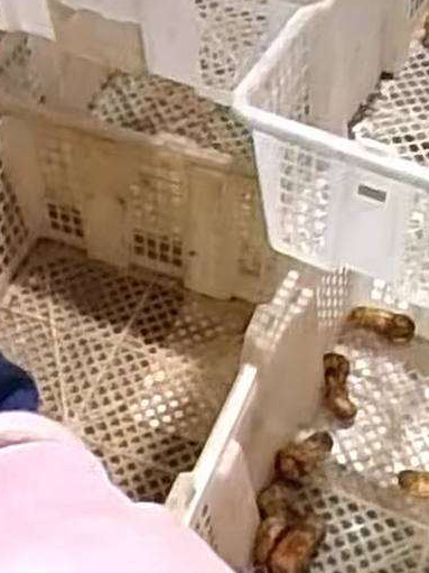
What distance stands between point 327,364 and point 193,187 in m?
0.22

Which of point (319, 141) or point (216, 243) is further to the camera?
point (216, 243)

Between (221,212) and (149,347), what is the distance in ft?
0.52

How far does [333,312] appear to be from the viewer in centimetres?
89.2

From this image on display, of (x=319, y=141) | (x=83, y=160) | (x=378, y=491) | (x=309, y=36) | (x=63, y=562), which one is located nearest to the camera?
(x=63, y=562)

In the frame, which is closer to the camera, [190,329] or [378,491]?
[378,491]

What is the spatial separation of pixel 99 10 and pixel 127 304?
30.0 centimetres

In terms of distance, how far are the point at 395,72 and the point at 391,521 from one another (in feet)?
1.47

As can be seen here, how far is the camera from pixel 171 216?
36.02 inches

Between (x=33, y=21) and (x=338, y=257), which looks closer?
(x=338, y=257)

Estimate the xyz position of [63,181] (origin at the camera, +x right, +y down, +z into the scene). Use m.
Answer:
(-0.160, -0.111, 0.946)

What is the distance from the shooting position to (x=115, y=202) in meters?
0.92

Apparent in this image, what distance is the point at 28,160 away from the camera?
0.94 m

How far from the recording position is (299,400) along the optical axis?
85.4 centimetres

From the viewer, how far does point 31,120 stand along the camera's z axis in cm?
90.0

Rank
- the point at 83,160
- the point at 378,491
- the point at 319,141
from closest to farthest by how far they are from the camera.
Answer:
the point at 319,141 → the point at 378,491 → the point at 83,160

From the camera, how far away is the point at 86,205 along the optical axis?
932mm

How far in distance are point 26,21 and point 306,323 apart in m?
0.44

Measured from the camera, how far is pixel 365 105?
88.6 centimetres

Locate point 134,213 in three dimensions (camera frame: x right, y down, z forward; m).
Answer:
(-0.082, -0.075, 0.928)

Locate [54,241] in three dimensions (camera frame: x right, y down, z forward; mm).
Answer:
(-180, -50, 1006)

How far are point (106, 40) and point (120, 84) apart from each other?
23.3 centimetres

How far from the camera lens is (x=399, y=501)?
32.04 inches
